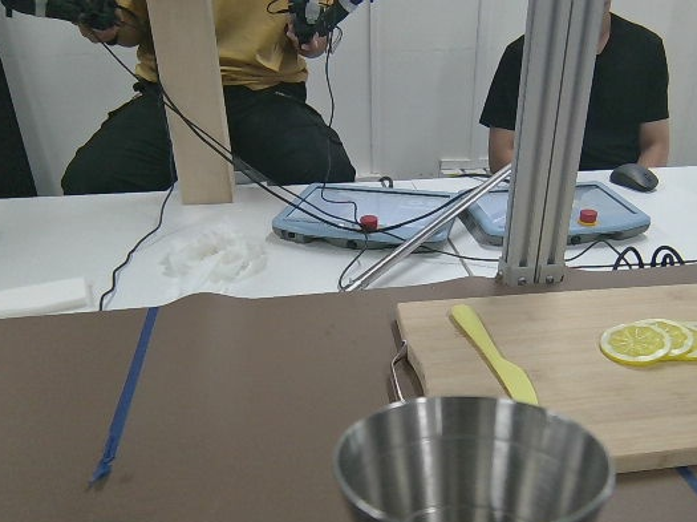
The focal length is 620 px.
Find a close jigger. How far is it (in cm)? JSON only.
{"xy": [474, 497], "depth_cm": 13.8}
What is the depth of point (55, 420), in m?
0.471
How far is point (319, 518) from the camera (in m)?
0.394
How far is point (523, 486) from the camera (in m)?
0.135
